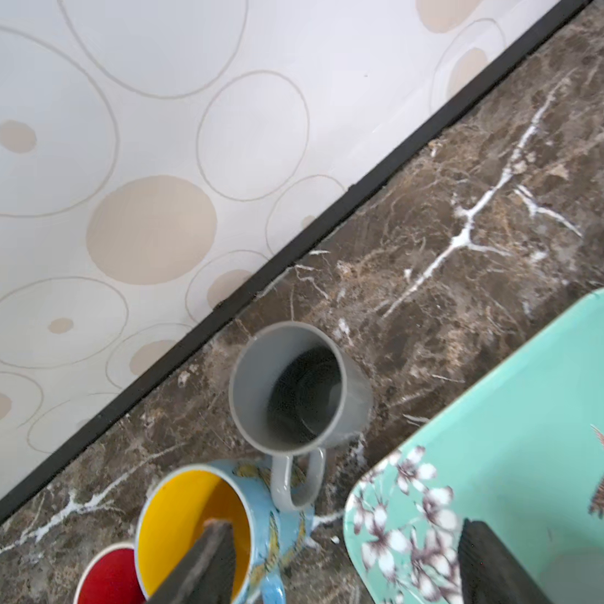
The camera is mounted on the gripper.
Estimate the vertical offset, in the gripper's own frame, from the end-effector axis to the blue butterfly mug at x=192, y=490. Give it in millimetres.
Shift 118 mm down.
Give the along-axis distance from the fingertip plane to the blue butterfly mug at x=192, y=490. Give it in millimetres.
118 mm or so.
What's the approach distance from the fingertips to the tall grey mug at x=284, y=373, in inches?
I'd say 7.2 in.
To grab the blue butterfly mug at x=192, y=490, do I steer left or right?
The answer is left.
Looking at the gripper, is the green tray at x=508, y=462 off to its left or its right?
Should be right.
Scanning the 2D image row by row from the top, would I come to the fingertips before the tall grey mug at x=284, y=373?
No.
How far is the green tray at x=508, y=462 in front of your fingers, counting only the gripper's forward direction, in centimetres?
15.4 cm in the pointing direction.
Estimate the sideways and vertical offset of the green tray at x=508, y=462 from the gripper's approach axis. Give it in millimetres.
Aligning the claw with the green tray at x=508, y=462 in the gripper's frame takes 127 mm to the right and 132 mm down.
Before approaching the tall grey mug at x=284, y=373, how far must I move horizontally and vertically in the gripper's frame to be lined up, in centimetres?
Shift 5.0 cm to the left and 7.1 cm down.
